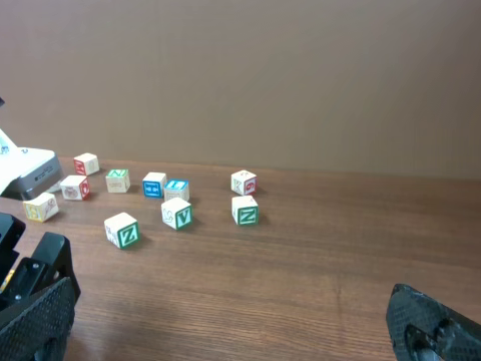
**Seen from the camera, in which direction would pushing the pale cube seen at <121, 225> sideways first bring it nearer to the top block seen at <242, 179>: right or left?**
right

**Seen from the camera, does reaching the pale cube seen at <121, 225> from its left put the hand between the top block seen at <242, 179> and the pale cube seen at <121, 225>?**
no

